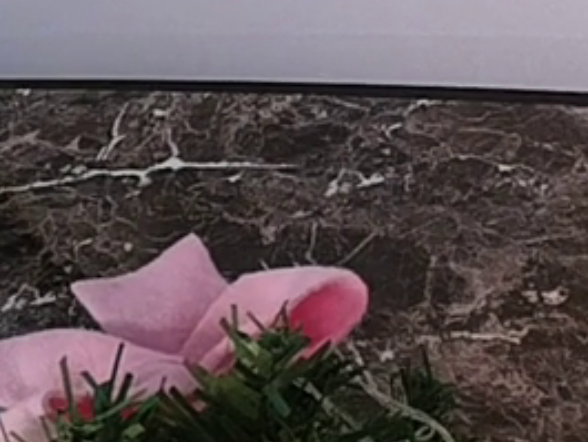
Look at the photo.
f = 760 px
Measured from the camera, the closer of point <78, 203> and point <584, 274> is point <584, 274>.
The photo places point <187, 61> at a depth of 0.676 m.
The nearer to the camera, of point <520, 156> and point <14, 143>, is point <520, 156>.
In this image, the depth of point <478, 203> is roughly 0.510 m.
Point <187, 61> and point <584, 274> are 0.397 m apart.
